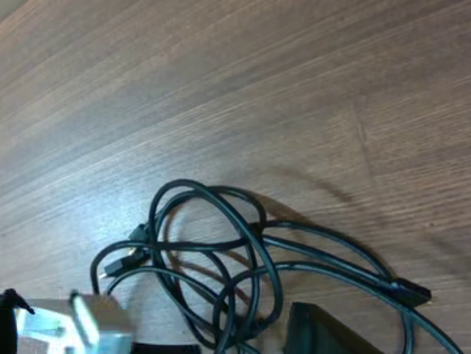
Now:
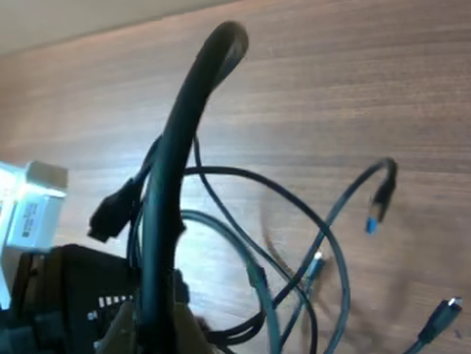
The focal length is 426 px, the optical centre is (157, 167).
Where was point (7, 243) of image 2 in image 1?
moved
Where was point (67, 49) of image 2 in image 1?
out of view
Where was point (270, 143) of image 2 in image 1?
[66, 140]
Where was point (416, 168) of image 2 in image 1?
[179, 111]
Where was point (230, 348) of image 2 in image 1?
out of view
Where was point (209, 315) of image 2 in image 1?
hidden
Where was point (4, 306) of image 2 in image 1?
out of view
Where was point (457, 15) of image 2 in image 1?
out of view
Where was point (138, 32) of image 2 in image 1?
out of view
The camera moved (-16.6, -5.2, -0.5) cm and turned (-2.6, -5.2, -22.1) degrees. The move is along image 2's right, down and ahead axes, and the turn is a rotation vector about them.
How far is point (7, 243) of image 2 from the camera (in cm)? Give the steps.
In image 1: it moved, so can't triangulate
Depth ≈ 22.0 cm
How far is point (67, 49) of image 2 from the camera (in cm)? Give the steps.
In image 1: out of view, so can't triangulate
Depth ≈ 76.2 cm
